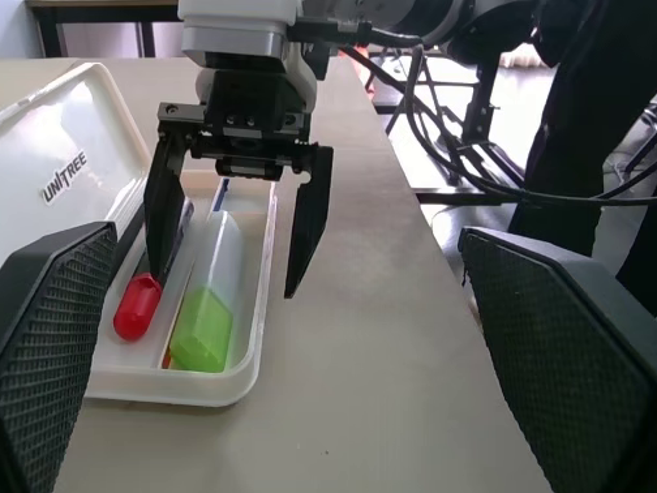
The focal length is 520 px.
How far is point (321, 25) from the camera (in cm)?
21.2
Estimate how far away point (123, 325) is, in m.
0.233
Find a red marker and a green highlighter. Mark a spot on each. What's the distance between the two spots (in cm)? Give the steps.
Red marker: at (142, 296), depth ~ 24.5 cm
Green highlighter: at (200, 339), depth ~ 21.2 cm
Gap in the image plane ~ 3.3 cm
Depth gap = 24.5 - 21.2 = 3.3 cm
Distance = sqrt(gap in the image plane**2 + depth gap**2) = sqrt(3.3**2 + 3.3**2) = 4.7 cm
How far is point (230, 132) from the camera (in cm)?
25.2
